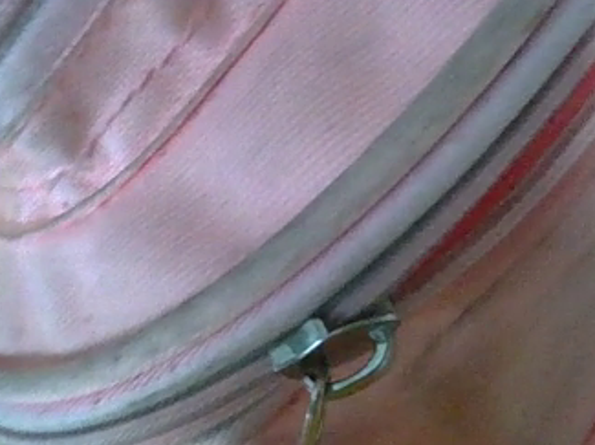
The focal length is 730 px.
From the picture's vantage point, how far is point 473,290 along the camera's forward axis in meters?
0.087

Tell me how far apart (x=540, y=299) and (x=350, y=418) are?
0.098 ft

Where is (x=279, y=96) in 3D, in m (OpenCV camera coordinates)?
(-0.002, -0.013, 0.078)

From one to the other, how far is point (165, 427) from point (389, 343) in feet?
0.095

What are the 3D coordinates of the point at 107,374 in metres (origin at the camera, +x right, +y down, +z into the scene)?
(-0.023, 0.019, 0.086)

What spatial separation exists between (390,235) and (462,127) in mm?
13

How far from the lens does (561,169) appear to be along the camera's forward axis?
0.291 feet

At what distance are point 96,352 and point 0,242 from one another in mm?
34

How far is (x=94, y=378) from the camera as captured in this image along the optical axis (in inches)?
3.45

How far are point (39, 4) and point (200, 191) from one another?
0.084ft

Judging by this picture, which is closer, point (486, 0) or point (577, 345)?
point (486, 0)

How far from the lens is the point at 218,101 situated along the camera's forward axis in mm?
80

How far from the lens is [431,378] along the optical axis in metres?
0.085

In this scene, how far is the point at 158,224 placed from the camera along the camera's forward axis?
0.275 ft

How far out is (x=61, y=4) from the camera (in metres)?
0.075

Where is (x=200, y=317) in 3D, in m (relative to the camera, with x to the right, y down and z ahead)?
(-0.011, 0.011, 0.080)

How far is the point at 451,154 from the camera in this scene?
0.072m

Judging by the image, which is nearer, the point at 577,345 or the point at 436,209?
the point at 436,209

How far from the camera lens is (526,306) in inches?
3.68

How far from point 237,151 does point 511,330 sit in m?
0.043
